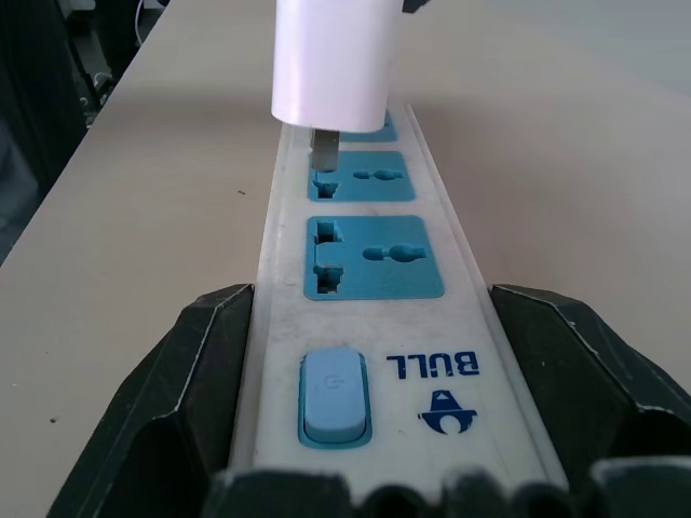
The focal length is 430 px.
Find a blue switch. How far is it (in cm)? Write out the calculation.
Pixel: (334, 396)
Endpoints: (334, 348), (334, 448)
Size in pixels = 448 - 348 = 100 px
Physical size ~ 1.8 cm
Distance = focal length * physical size / size in pixels = 430 * 1.8 / 100 = 7.7 cm
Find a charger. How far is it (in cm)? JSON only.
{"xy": [329, 59], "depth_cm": 8.4}
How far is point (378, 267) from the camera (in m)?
0.101
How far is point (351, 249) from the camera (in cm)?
10.4
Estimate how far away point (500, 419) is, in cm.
7.4
